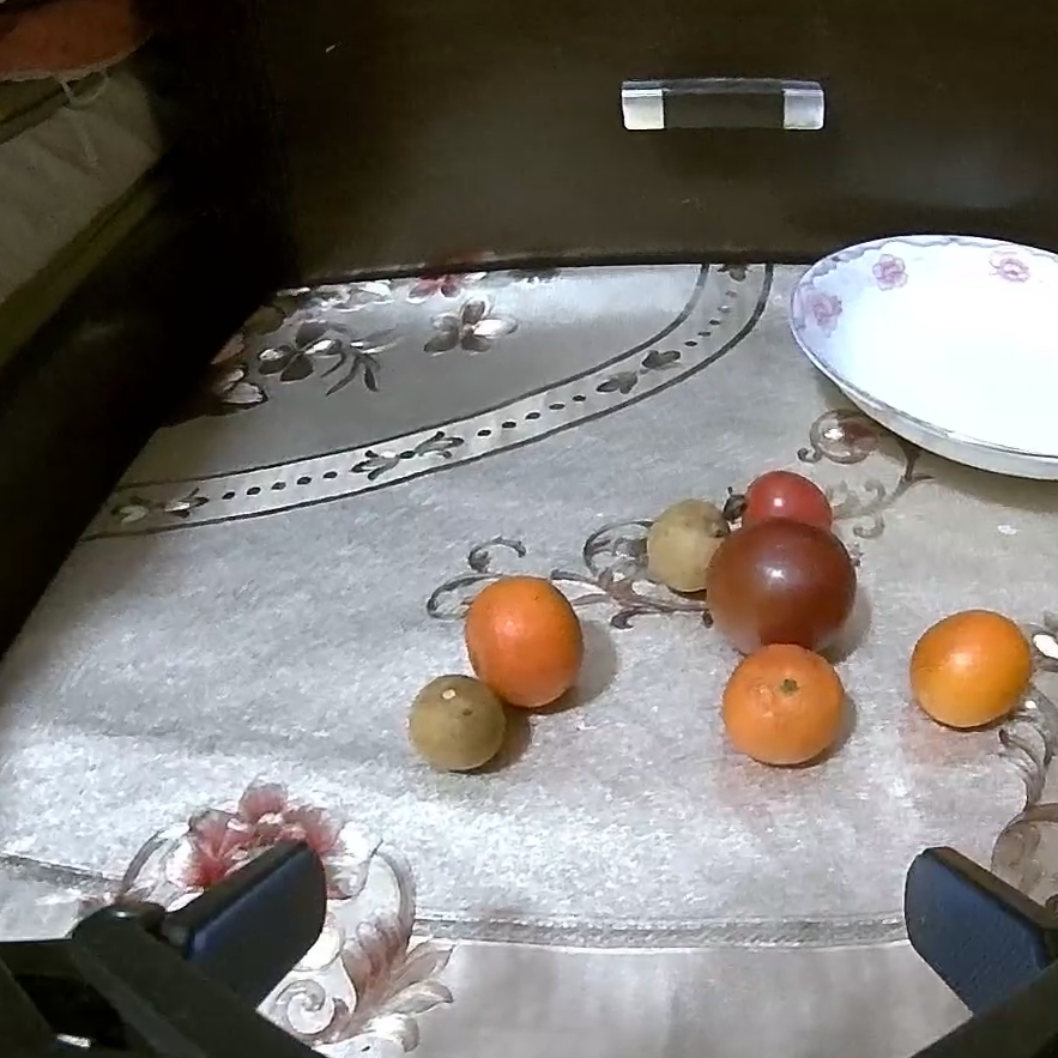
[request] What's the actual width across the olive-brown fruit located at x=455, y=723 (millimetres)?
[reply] 25 millimetres
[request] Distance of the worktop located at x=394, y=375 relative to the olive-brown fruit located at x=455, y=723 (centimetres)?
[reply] 21.3 centimetres
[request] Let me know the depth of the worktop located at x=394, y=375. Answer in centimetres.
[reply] 37.2 centimetres
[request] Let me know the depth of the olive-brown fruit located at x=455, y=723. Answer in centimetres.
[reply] 21.9 centimetres
